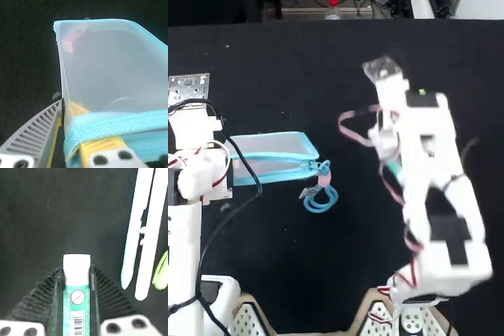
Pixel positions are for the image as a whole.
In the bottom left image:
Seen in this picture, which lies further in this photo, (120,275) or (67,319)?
(120,275)

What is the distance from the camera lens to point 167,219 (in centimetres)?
16.1

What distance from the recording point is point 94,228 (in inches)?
6.42

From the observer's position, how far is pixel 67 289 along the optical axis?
12.4 cm

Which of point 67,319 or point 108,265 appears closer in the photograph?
point 67,319

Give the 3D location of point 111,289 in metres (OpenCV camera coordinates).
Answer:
(0.018, 0.025, 0.104)

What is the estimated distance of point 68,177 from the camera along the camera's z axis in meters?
0.150

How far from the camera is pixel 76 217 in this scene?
0.160 metres

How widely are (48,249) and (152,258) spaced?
4.29 inches

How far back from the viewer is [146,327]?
0.076 meters

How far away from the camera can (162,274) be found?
0.172 metres

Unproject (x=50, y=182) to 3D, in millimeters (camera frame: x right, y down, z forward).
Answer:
(-31, -65, 151)

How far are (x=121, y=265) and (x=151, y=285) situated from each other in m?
0.043

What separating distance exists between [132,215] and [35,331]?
5.10 inches

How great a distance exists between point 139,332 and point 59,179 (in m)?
0.138

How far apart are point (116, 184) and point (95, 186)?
0.019 meters

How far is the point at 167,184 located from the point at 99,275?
110 millimetres

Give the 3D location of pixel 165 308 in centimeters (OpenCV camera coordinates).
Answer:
(9.7, 6.8, 19.1)

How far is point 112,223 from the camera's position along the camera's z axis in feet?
0.531

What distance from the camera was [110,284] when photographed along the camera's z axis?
0.358 feet
